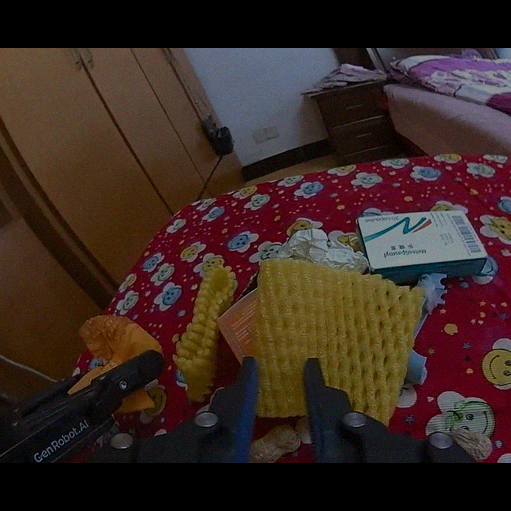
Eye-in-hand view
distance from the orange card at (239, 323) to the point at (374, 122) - 167.8 centimeters
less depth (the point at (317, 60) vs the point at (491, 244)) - the point at (491, 244)
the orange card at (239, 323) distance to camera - 15.7 centimeters
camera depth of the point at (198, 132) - 138.8 centimeters
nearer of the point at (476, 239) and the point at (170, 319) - the point at (476, 239)
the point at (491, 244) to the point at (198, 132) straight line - 147.2 centimeters
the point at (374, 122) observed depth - 143.0 centimeters
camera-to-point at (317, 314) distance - 12.2 centimeters
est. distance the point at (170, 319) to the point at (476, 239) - 27.3 centimeters
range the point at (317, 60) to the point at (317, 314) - 198.3 centimeters
